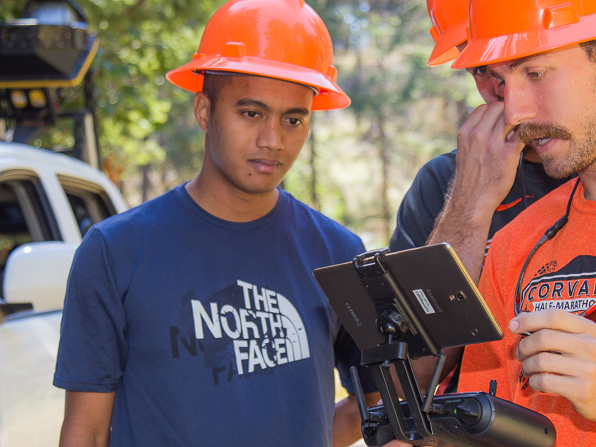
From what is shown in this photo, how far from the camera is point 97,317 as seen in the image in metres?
2.21

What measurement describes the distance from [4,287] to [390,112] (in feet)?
90.2

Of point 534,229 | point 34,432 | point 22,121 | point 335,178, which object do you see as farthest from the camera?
point 335,178

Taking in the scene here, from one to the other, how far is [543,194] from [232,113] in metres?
1.03

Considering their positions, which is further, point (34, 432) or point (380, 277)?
point (34, 432)

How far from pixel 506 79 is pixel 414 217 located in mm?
864

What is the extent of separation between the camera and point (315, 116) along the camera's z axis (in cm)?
2857

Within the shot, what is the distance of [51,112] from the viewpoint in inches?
264

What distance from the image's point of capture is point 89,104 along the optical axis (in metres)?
7.19

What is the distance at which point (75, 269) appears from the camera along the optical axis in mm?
2272

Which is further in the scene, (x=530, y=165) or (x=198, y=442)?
(x=530, y=165)

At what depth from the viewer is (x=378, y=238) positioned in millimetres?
32818

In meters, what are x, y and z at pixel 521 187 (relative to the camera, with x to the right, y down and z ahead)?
(0.71, -0.12, 2.54)

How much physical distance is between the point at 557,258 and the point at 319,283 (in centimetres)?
59

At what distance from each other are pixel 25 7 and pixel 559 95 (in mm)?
6465

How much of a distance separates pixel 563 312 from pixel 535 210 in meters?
0.76

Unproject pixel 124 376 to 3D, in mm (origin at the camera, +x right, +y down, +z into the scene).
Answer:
(-480, 425, 2286)

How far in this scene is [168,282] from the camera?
230 centimetres

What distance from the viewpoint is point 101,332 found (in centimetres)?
221

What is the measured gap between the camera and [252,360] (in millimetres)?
2308

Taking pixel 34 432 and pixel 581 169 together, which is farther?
pixel 34 432

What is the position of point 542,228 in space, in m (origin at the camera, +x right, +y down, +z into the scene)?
(0.63, 0.01, 2.04)

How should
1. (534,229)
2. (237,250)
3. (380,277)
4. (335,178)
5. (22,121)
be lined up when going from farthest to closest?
(335,178) → (22,121) → (237,250) → (534,229) → (380,277)
